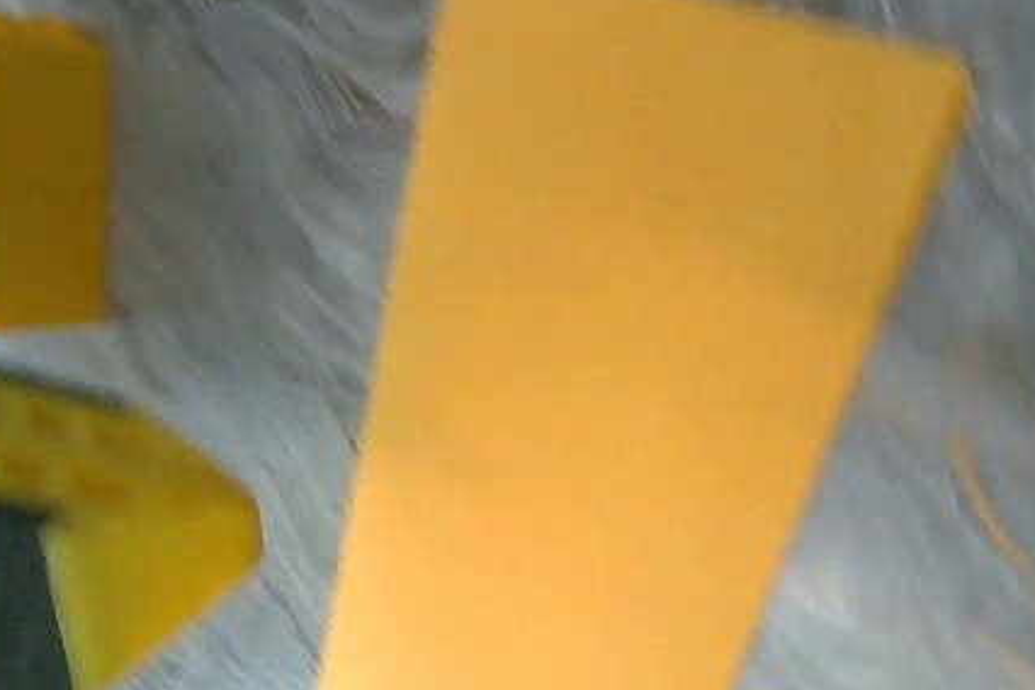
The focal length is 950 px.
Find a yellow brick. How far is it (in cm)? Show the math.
Location: (20, 86)
Edges: (20, 20), (20, 326)
Size in pixels = 326 - 20 = 306 px
Actual size ≈ 7.9 cm
Depth = focal length * actual size / size in pixels = 950 * 7.9 / 306 = 24.5 cm
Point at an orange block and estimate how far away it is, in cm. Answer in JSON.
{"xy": [669, 193], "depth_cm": 15.6}
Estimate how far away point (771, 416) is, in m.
0.152
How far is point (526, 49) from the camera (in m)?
0.168
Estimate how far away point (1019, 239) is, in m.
0.125
